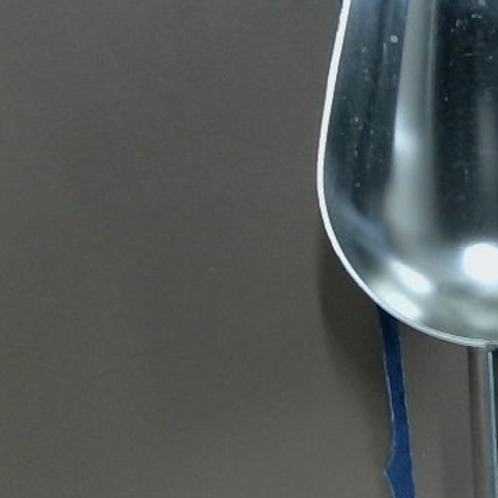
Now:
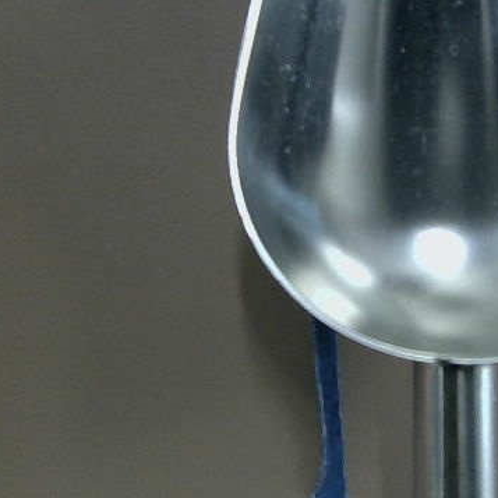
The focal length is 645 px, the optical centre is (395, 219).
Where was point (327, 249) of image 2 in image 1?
[392, 263]
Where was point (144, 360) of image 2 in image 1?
[243, 361]
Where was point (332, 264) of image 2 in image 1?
[398, 275]
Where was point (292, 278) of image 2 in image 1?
[369, 285]
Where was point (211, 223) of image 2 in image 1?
[294, 246]
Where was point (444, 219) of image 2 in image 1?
[486, 236]
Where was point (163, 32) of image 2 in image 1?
[252, 93]
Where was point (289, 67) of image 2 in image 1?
[357, 119]
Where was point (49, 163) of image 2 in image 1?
[164, 202]
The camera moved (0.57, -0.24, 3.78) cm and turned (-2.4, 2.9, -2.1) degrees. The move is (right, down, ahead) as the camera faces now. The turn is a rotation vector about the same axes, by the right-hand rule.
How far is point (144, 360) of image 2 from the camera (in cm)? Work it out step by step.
Match in image 1: (243, 361)
Lens distortion: small
Corrected for the turn = (243, 361) rotated by (2.4, -2.9, 2.1) degrees = (205, 328)
Disparity in x = 205 - 144 = 61 px
Pixels from centre = 205 - 395 = -190 px
Depth = (focal length * move right - pixels from centre * move ahead) / disparity = (645 * 0.57 - (-190) * 3.78) / 61 = (367.65 - (-718.2)) / 61 = 1085.85 / 61 = 17.8 cm
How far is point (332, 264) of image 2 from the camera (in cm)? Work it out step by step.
Match in image 1: (398, 275)
Lens distortion: small
Corrected for the turn = (398, 275) rotated by (2.4, -2.9, 2.1) degrees = (364, 247)
Disparity in x = 364 - 332 = 32 px
Pixels from centre = 364 - 395 = -31 px
Depth = (focal length * move right - pixels from centre * move ahead) / disparity = (645 * 0.57 - (-31) * 3.78) / 32 = (367.65 - (-117.18)) / 32 = 484.83 / 32 = 15.2 cm
